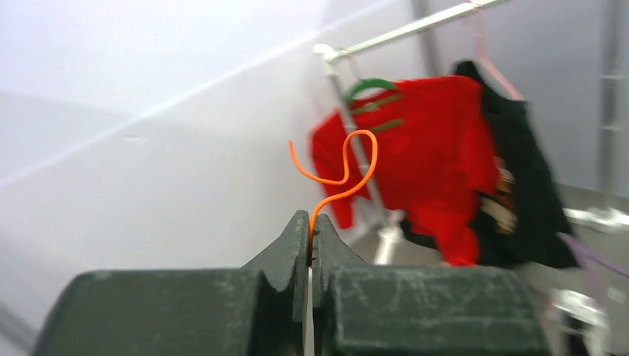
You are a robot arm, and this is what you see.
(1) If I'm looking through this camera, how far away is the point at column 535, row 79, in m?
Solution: 0.780 m, roughly.
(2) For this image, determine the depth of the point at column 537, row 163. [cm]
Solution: About 51.5 cm from the camera.
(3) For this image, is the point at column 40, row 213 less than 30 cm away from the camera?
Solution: no
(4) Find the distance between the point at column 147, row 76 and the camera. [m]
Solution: That's 0.623 m.
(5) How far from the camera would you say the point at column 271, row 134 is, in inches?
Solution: Maybe 31.1 in.
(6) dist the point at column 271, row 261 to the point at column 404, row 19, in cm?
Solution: The distance is about 101.0 cm.
